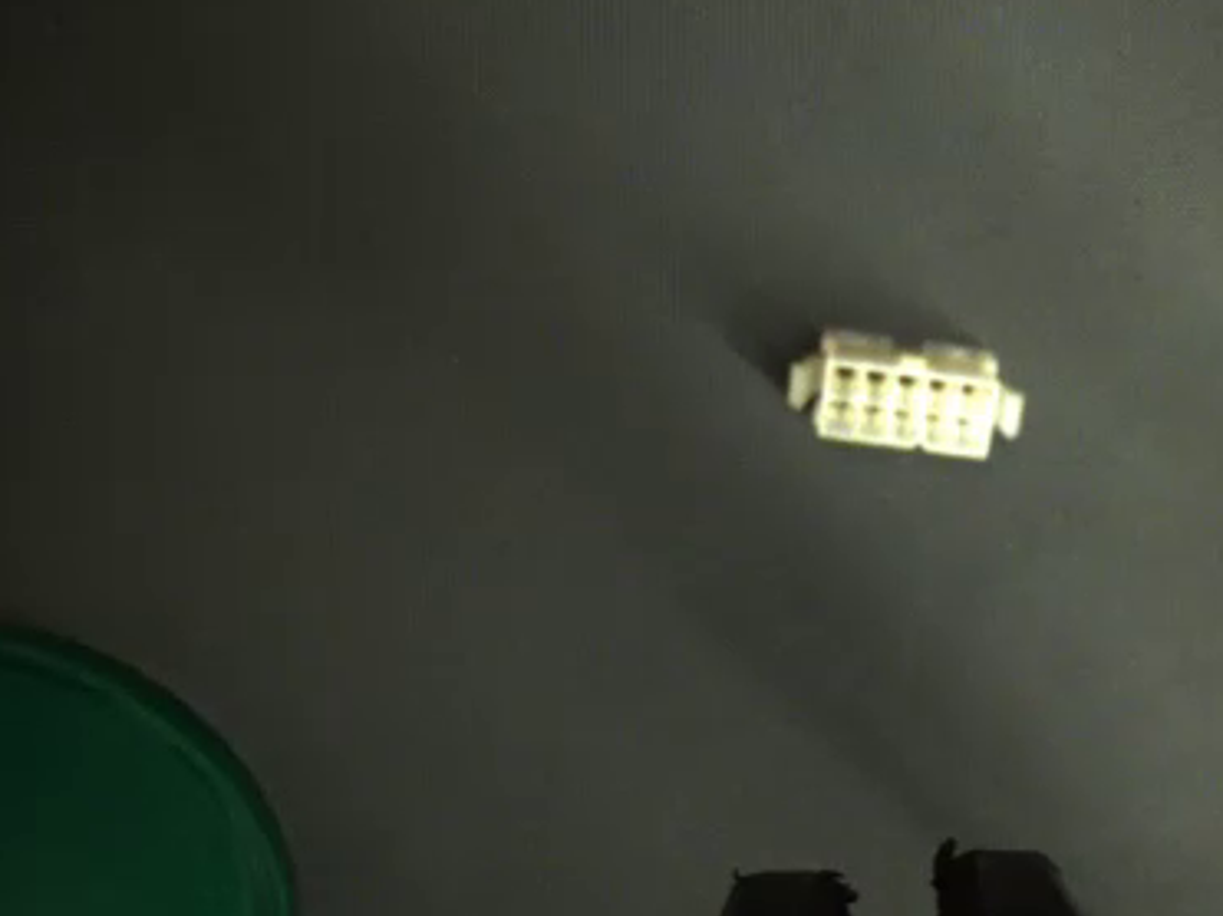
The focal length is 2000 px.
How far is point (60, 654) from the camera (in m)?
0.270
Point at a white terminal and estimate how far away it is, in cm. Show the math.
Position in the image: (875, 393)
Edge pixels: (789, 378), (1021, 412)
Span in pixels = √((1021 - 789)² + (412 - 378)²) = 234 px
Actual span ≈ 3.1 cm
Depth = focal length · actual span / span in pixels = 2000 · 3.1 / 234 = 26.5 cm
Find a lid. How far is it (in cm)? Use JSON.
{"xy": [57, 858], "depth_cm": 28.2}
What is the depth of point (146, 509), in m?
0.266
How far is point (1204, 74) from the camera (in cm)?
25.0
